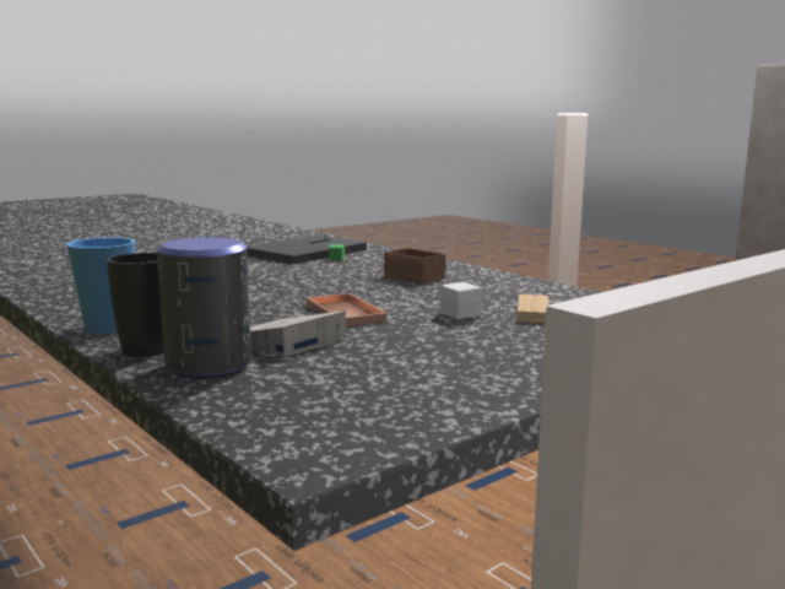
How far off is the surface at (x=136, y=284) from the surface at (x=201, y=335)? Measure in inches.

roughly 3.7 inches

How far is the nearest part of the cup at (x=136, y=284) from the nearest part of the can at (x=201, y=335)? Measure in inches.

roughly 0.7 inches

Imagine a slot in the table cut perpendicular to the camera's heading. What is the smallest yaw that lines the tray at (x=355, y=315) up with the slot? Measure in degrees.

roughly 63 deg

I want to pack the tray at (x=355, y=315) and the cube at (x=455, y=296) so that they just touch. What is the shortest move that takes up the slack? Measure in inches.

roughly 2.7 inches

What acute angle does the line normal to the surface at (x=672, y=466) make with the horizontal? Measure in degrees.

roughly 0 deg

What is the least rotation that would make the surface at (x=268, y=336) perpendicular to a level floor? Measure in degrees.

roughly 0 deg

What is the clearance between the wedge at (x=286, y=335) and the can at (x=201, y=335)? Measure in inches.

roughly 1.0 inches

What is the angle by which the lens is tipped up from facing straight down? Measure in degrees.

roughly 77 deg

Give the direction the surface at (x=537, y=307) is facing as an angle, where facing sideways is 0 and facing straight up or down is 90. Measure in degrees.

roughly 89 deg

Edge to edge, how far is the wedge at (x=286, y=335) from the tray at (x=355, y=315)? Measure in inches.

roughly 1.0 inches

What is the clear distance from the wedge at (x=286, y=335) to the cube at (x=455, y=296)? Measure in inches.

roughly 5.4 inches

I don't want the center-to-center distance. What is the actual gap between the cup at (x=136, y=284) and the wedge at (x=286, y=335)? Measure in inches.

roughly 2.1 inches

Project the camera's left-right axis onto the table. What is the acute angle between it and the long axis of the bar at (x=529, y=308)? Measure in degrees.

roughly 80 deg

